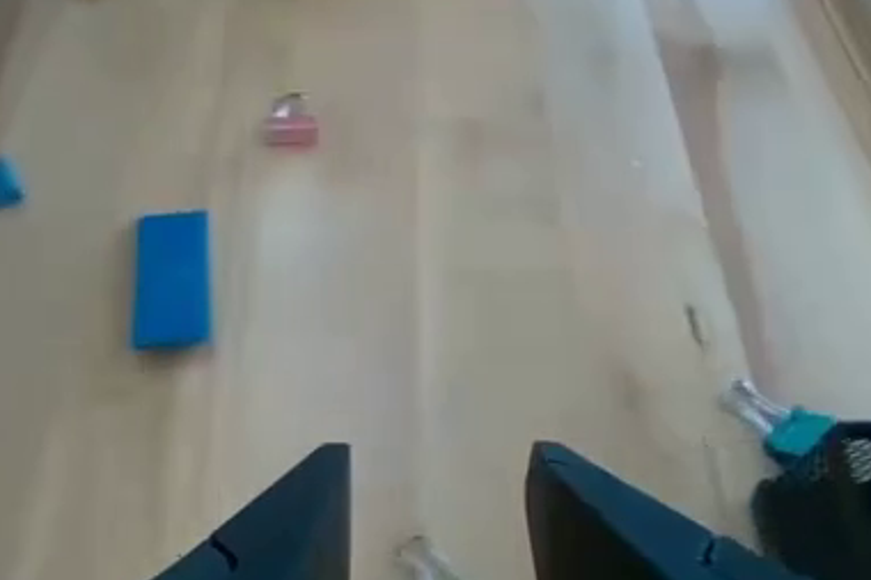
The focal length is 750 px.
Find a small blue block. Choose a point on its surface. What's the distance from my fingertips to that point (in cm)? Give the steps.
Where the fingertips would meet: pixel (451, 475), depth ~ 10.9 cm
Small blue block: pixel (168, 315), depth ~ 19.7 cm
Forward = object depth - fingertip depth = 19.7 - 10.9 = 8.8 cm
Right of the fingertips ~ -6.6 cm
Down from the fingertips ~ -2.7 cm
Distance = sqrt(forward**2 + right**2 + down**2) = sqrt(8.8**2 + (-6.6)**2 + (-2.7)**2) = 11.3 cm
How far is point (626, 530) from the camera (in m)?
0.08
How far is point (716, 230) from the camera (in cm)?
22.2
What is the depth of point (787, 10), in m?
0.28
